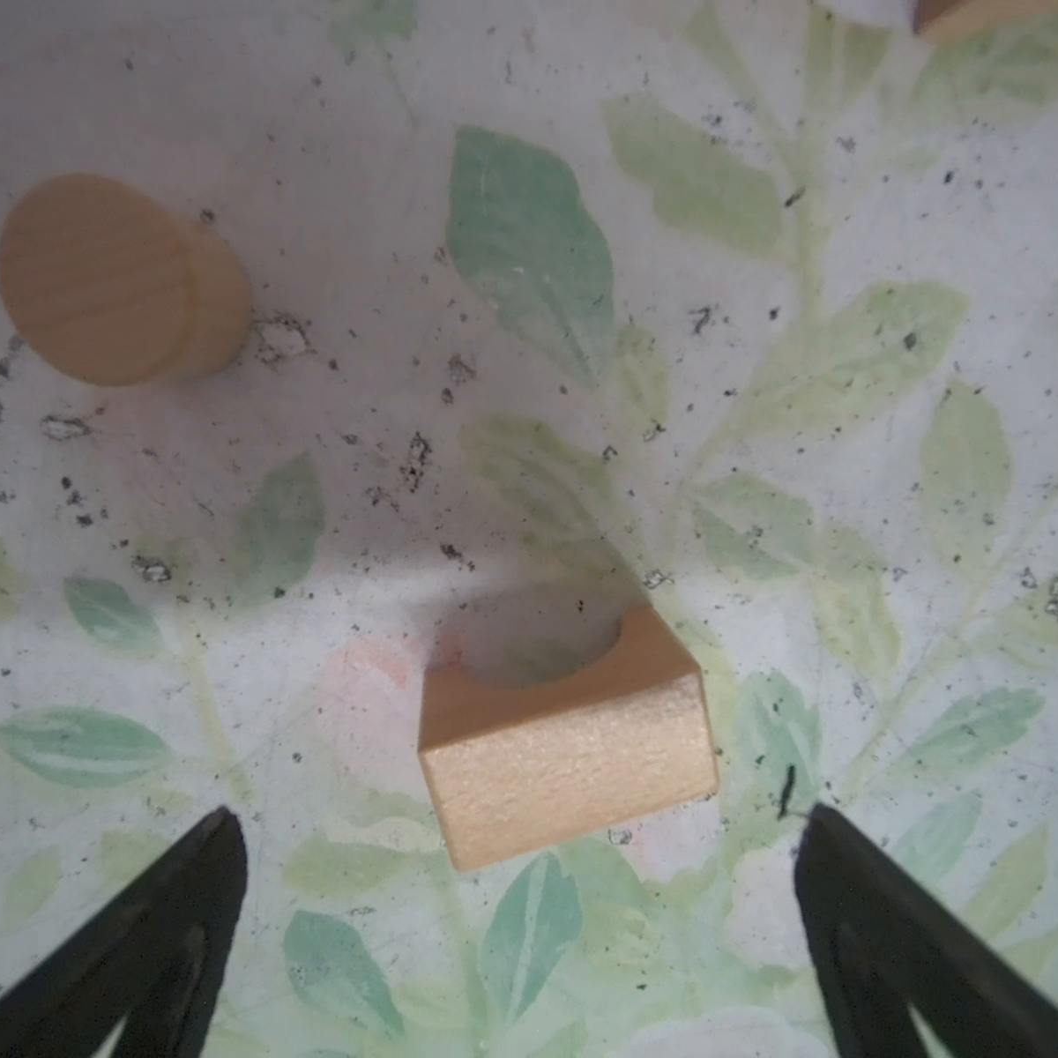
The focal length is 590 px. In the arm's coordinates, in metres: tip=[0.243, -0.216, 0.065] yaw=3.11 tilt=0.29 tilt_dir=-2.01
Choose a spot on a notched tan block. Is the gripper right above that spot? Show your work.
Notched tan block: pixel (565, 760)
Spot straight below the gripper: (505, 756)
Offset right in the picture ≈ 0.012 m
Offset up in the picture ≈ -0.002 m
Picture right, in the arm's axes = (cos(yaw), sin(yaw)) = (cos(3.11), sin(3.11)) = (-1.000, 0.032)
Picture up, in the arm's axes = (-sin(yaw), cos(yaw)) = (-0.032, -1.000)
Move = offset right · picture right + offset up · picture up = 0.012 · (-1.000, 0.032) + (-0.002) · (-0.032, -1.000) = (-0.012, 0.002) m
New position = tip + move = (0.243, -0.216) + (-0.012, 0.002) = (0.231, -0.214) m
Length of the move = √((-0.012)² + 0.002²) = 0.012 m
Lined up (within 0.02 m)? 0.012 < 0.02, so yes
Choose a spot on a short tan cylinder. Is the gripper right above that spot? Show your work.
Short tan cylinder: pixel (120, 279)
Spot straight below the gripper: (505, 756)
Offset right in the picture ≈ -0.059 m
Offset up in the picture ≈ 0.083 m
Picture right, in the arm's axes = (cos(yaw), sin(yaw)) = (cos(3.11), sin(3.11)) = (-1.000, 0.032)
Picture up, in the arm's axes = (-sin(yaw), cos(yaw)) = (-0.032, -1.000)
Move = offset right · picture right + offset up · picture up = -0.059 · (-1.000, 0.032) + 0.083 · (-0.032, -1.000) = (0.056, -0.085) m
New position = tip + move = (0.243, -0.216) + (0.056, -0.085) = (0.299, -0.301) m
Length of the move = √(0.056² + (-0.085)²) = 0.102 m
Lined up (within 0.02 m)? 0.102 ≥ 0.02, so no
